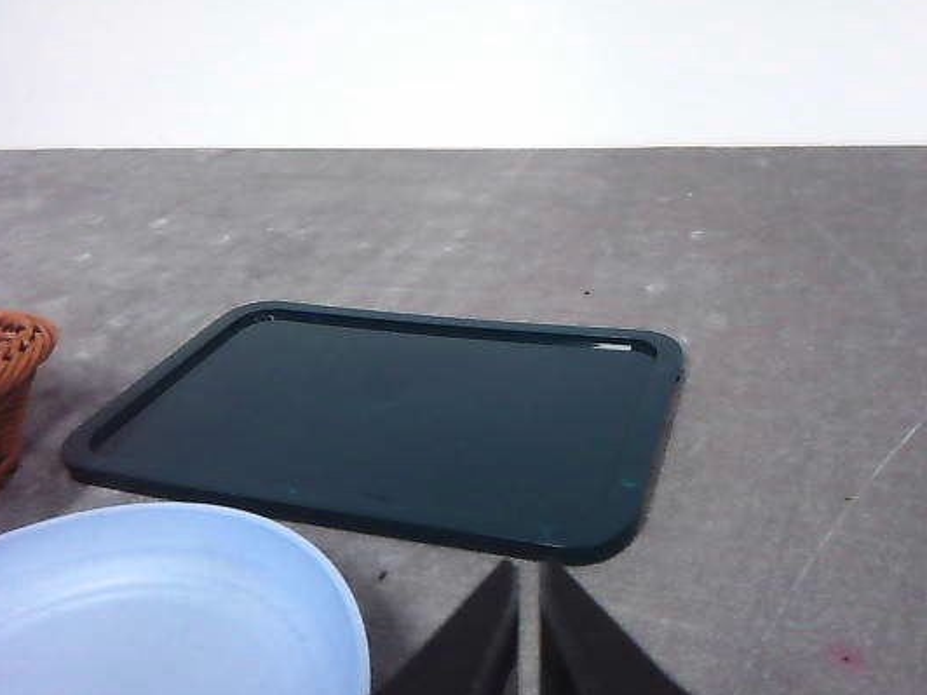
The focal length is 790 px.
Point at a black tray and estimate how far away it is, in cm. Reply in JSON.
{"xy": [497, 438], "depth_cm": 34.8}
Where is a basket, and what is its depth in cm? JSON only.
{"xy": [0, 347], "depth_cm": 35.4}
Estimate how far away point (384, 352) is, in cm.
41.9
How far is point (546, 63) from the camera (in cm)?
69.3
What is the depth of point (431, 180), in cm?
67.7
